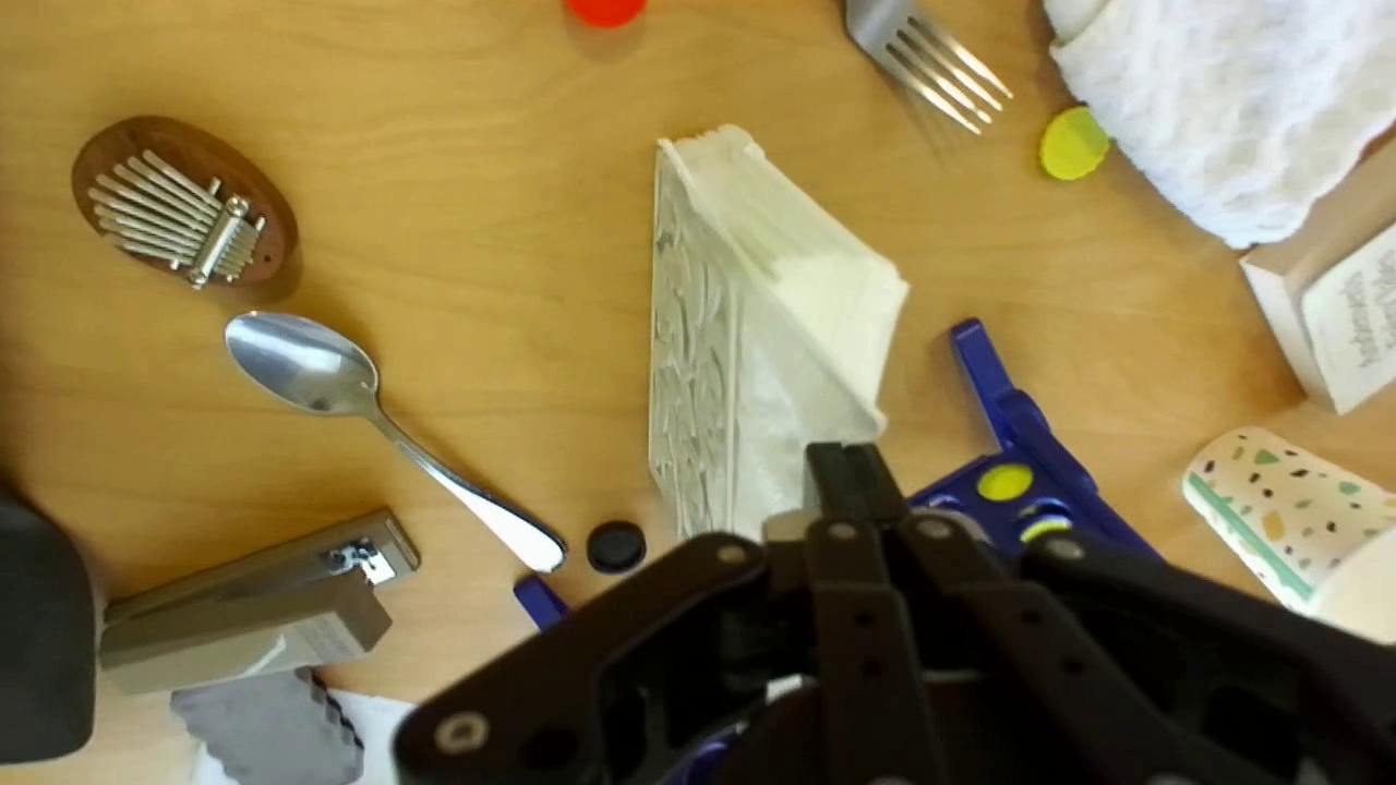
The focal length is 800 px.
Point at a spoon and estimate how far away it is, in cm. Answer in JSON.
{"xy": [339, 383], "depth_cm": 33.5}
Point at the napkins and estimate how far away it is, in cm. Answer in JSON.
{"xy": [840, 285], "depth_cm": 19.1}
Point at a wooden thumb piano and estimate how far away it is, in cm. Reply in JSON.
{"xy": [187, 207], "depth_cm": 28.3}
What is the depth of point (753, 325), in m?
0.20
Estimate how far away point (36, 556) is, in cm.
35.2
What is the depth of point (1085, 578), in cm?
11.3
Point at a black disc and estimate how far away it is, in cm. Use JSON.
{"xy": [616, 545], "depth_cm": 42.1}
